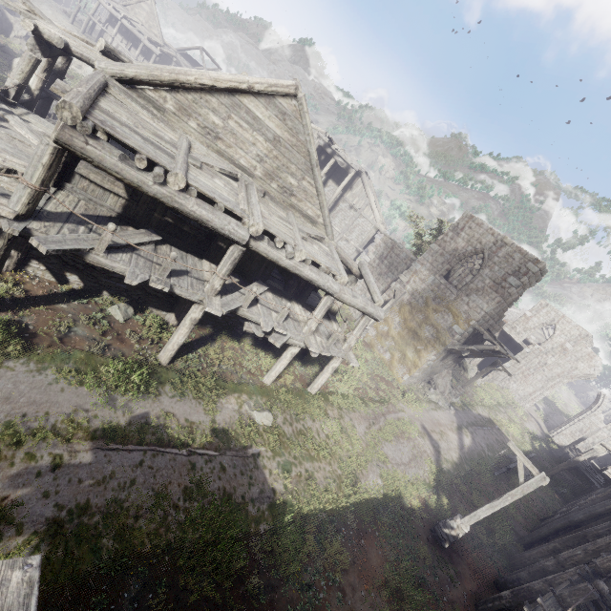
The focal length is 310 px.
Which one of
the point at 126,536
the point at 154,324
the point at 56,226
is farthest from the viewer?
the point at 154,324

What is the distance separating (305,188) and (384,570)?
1282 centimetres

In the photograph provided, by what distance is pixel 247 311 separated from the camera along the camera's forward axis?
10180mm

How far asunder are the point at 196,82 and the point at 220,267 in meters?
4.98

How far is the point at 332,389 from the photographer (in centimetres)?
1575

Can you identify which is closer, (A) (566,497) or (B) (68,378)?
(B) (68,378)

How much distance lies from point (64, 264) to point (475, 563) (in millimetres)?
18892

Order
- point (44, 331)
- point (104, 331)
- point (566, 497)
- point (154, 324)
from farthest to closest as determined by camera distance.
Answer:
point (566, 497) → point (154, 324) → point (104, 331) → point (44, 331)

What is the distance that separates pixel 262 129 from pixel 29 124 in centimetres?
777

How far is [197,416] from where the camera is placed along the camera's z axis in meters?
9.09

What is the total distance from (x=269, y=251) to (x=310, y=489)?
7.60m

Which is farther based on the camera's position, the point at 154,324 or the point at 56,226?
the point at 154,324

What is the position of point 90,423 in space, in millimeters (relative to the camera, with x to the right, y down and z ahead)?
(-4980, 2727, 7066)

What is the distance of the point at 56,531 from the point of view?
5430mm

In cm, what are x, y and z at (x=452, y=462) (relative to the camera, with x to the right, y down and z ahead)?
(832, 892, 1734)

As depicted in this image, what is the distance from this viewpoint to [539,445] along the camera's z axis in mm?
29250

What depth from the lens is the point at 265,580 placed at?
23.6ft

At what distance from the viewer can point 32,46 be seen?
9.91 meters

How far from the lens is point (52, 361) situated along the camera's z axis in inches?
299

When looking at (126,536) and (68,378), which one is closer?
(126,536)

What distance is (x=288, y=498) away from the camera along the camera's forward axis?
29.8 ft

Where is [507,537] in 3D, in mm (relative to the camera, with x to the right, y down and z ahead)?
(9677, 11141, 14641)

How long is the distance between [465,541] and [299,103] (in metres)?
18.0
